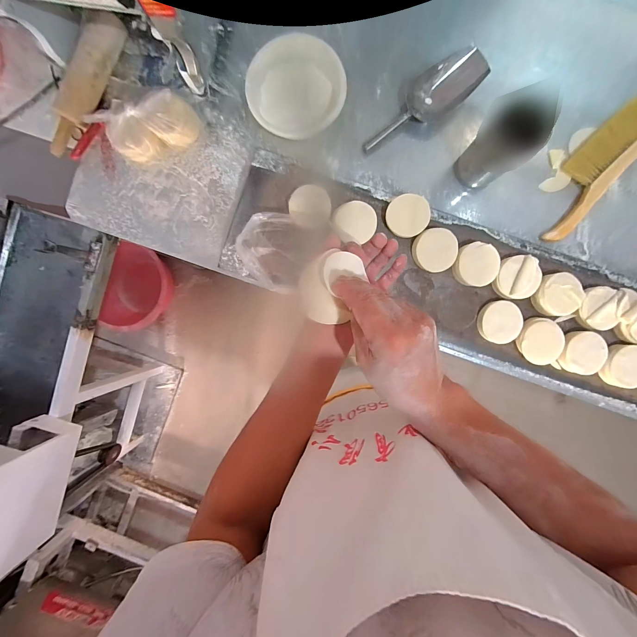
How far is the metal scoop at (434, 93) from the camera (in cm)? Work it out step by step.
Opposite edges: (362, 146), (487, 60)
Physical size: about 31.3 cm
Apparent size = sqrt((487 - 362)^2 + (146 - 60)^2) = 152 px
Focal length: about 290 px
Distance = focal length * physical size / apparent size = 290 * 31.3 / 152 = 59.7 cm
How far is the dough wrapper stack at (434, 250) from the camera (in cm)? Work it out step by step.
Opposite edges: (411, 250), (458, 250)
Physical size: about 9.9 cm
Apparent size = 458 - 411 = 47 px
Distance = focal length * physical size / apparent size = 290 * 9.9 / 47 = 61.1 cm
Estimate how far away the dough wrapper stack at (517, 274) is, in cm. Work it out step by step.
Opposite edges: (492, 282), (540, 282)
Physical size: about 10.1 cm
Apparent size = 540 - 492 = 48 px
Distance = focal length * physical size / apparent size = 290 * 10.1 / 48 = 61.0 cm
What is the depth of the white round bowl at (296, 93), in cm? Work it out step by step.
Opposite edges: (297, 32), (297, 140)
Physical size: about 22.3 cm
Apparent size = 140 - 32 = 108 px
Distance = focal length * physical size / apparent size = 290 * 22.3 / 108 = 59.9 cm
